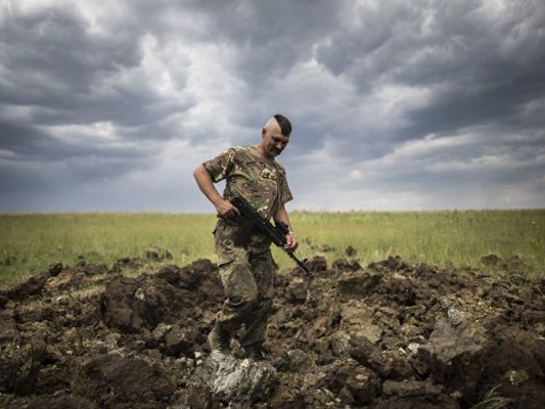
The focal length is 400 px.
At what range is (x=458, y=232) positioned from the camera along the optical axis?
1417cm

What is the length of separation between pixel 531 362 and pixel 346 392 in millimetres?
1523

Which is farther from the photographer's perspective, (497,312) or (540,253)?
(540,253)

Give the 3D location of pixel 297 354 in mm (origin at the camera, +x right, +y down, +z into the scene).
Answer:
(264, 1621, 4365)

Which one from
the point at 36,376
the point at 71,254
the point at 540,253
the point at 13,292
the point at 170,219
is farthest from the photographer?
the point at 170,219

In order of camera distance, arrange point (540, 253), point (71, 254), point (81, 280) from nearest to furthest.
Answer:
1. point (81, 280)
2. point (540, 253)
3. point (71, 254)

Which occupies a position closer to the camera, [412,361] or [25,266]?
[412,361]

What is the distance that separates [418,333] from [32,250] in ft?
37.3

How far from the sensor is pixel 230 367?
3648mm

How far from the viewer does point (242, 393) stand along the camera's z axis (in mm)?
3482

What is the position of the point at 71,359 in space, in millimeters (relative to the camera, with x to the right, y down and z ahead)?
(-1958, 1505, 3856)

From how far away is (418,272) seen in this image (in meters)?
7.23

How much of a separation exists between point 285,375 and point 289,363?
0.28 m

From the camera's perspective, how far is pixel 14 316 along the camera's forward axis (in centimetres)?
508

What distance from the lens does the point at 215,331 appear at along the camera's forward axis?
4.15 metres

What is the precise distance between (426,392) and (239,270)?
6.02 ft

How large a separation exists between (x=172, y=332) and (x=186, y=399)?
4.76 feet

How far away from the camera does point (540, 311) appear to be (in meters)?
5.08

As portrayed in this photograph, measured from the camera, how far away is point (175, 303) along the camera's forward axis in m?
6.11

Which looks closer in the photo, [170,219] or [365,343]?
[365,343]

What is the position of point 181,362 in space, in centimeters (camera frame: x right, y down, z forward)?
(-101, 174, 442)

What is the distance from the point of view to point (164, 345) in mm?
4683

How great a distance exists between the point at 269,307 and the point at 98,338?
2.26 m
